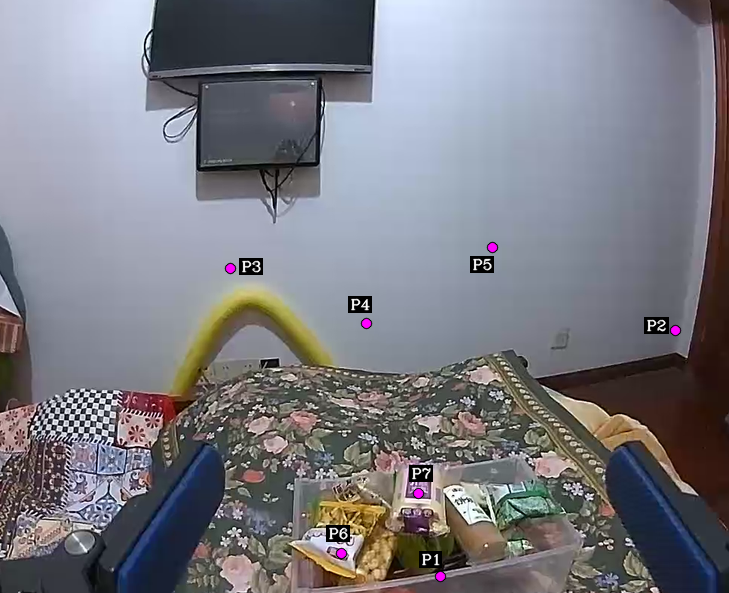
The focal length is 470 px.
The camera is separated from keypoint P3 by 5.0 ft.
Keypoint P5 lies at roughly 5.6 ft from the camera.
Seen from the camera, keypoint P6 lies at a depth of 1.1 ft.
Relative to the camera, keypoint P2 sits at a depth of 6.8 ft.
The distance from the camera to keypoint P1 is 1.1 ft.
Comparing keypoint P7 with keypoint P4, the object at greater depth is keypoint P4.
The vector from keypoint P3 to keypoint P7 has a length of 4.2 ft.
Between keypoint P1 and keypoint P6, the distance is 0.3 ft.
